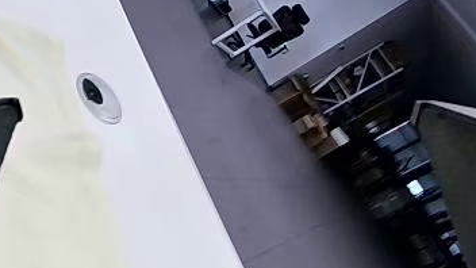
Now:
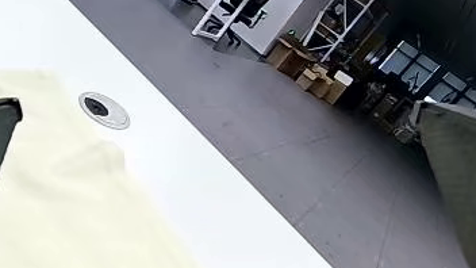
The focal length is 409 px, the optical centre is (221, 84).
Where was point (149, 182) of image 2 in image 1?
[116, 193]
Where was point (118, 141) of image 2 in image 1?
[102, 135]
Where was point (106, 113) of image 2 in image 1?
[100, 101]
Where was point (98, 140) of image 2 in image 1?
[82, 129]
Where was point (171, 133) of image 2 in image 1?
[157, 146]
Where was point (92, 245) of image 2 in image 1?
[29, 250]
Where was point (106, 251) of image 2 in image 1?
[41, 260]
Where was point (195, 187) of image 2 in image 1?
[161, 214]
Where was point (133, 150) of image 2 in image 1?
[112, 153]
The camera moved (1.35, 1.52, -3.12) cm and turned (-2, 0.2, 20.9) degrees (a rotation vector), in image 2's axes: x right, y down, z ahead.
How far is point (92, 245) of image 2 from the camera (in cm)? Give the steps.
Same point in image 1: (29, 250)
Lens distortion: small
Without the rotation = (29, 250) rotated by (2, -0.2, -20.9) degrees = (99, 291)
Parallax in y = 291 - 245 = 46 px
Pixels from centre = 291 - 84 = 207 px
Depth = (focal length * move down - pixels from centre * move ahead) / parallax = (409 * 1.52 - 207 * (-3.12)) / 46 = (621.68 - (-645.84)) / 46 = 1267.52 / 46 = 27.6 cm
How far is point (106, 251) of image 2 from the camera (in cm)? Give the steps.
Same point in image 1: (41, 260)
Lens distortion: small
Without the rotation = (41, 260) rotated by (2, -0.2, -20.9) degrees = (113, 296)
Parallax in y = 296 - 251 = 45 px
Pixels from centre = 296 - 84 = 212 px
Depth = (focal length * move down - pixels from centre * move ahead) / parallax = (409 * 1.52 - 212 * (-3.12)) / 45 = (621.68 - (-661.44)) / 45 = 1283.12 / 45 = 28.5 cm
